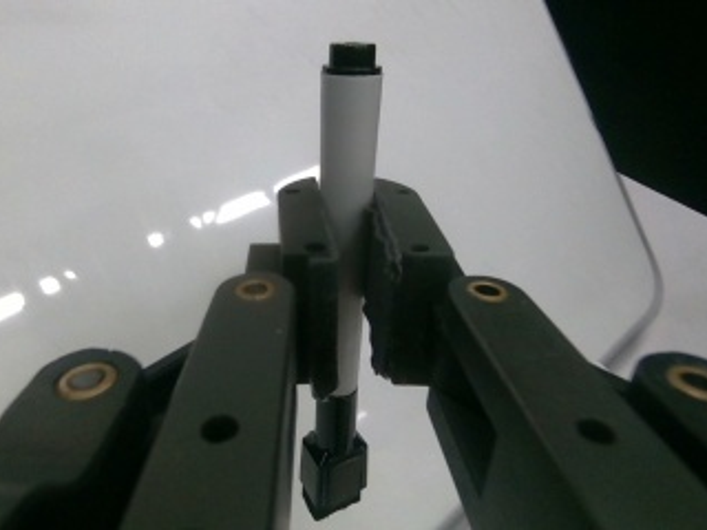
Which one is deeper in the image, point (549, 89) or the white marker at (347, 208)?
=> That would be point (549, 89).
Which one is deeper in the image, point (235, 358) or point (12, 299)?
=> That would be point (12, 299).
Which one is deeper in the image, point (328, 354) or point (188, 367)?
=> That would be point (328, 354).
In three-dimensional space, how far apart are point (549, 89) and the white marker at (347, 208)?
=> Around 28.8 cm.
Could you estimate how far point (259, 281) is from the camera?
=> Maybe 8.0 cm.
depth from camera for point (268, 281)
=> Roughly 8.0 cm.
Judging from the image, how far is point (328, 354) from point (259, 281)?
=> About 1.9 cm.
